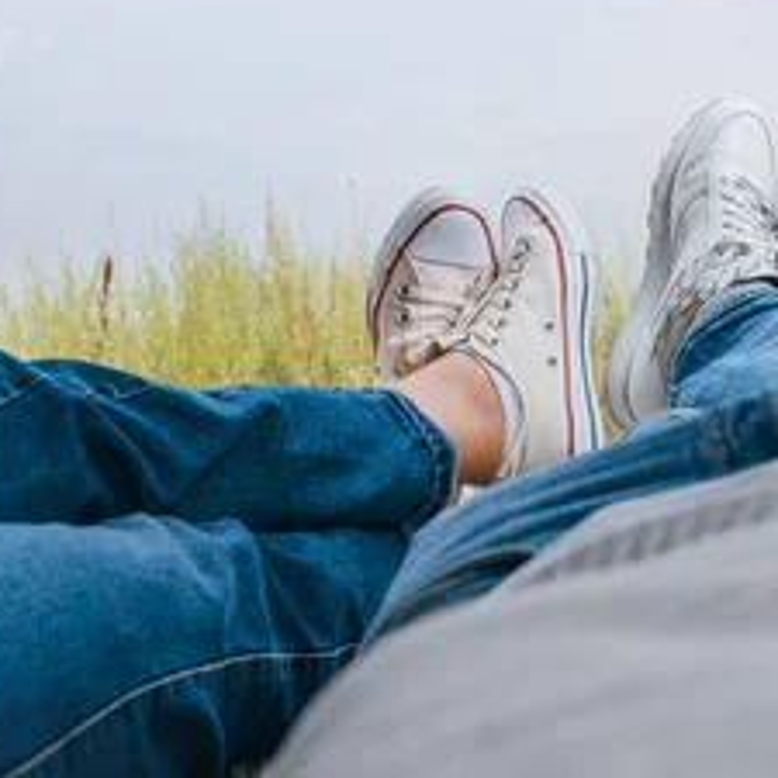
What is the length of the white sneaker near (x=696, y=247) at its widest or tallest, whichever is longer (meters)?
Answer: I'd guess 0.28 m.
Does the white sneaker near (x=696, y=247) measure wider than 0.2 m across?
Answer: Nope.
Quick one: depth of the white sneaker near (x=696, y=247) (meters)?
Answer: Roughly 2.07 m.
